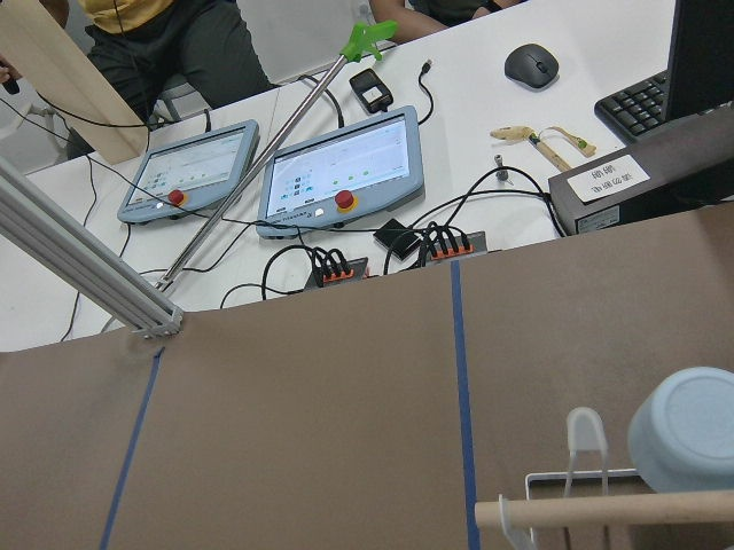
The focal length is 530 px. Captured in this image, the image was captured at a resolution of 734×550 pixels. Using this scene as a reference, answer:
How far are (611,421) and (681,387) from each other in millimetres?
168

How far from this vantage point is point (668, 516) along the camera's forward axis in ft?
0.829

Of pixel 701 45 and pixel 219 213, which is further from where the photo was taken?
pixel 219 213

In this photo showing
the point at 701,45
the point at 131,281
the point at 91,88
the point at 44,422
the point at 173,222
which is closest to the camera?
the point at 701,45

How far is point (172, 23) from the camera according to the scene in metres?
1.414

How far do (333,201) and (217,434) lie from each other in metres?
0.417

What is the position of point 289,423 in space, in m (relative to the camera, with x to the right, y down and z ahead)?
(-0.084, 0.160, 0.565)

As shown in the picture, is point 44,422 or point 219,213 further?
point 219,213

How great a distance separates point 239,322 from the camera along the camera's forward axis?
0.678 metres

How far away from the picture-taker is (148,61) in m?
1.453

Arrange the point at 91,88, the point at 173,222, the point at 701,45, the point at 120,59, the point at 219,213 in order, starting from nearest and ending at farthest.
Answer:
the point at 701,45
the point at 219,213
the point at 173,222
the point at 91,88
the point at 120,59

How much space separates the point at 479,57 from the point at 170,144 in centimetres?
68.9

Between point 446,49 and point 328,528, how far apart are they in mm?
905

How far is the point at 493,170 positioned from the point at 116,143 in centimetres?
92.7

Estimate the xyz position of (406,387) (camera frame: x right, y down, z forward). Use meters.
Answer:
(0.039, 0.116, 0.537)

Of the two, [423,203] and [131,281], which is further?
[423,203]

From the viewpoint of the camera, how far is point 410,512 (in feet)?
1.531

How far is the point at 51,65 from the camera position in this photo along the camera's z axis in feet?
3.638

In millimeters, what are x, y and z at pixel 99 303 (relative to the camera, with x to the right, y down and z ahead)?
(-329, 36, 648)

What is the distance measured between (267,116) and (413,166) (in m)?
0.474

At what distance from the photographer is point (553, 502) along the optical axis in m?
0.274

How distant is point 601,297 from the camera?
516mm

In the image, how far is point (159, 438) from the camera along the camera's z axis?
618mm
